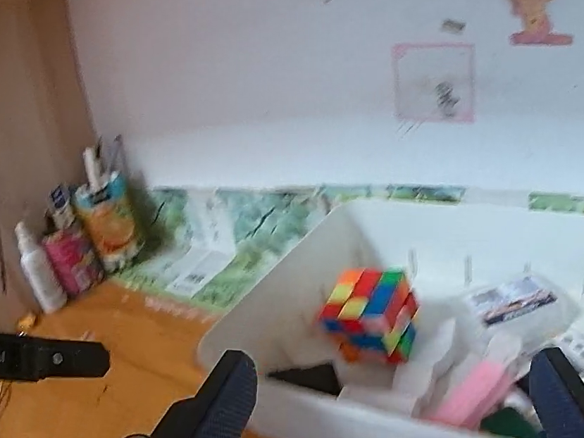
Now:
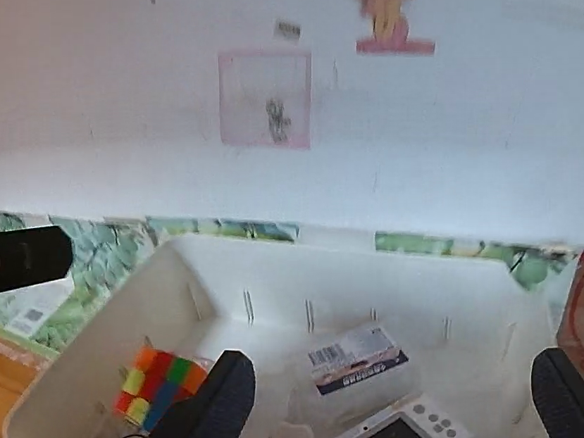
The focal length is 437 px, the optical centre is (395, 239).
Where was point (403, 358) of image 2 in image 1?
[552, 299]
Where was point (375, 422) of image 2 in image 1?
[531, 348]
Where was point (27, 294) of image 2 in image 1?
[186, 261]
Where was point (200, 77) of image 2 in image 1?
[376, 64]
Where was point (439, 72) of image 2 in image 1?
[577, 59]
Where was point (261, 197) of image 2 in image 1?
[431, 165]
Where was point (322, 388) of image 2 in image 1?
[486, 321]
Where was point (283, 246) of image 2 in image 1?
[447, 207]
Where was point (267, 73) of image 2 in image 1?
[436, 61]
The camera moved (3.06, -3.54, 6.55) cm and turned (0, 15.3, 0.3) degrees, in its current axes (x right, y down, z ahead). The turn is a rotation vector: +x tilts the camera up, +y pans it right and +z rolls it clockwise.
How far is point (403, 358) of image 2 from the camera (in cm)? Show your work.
Same point in image 1: (552, 299)
Lens distortion: too large to triangulate
Estimated depth ≈ 30.5 cm
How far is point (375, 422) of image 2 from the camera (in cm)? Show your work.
Same point in image 1: (531, 348)
Lens distortion: too large to triangulate
Estimated depth ≈ 26.7 cm
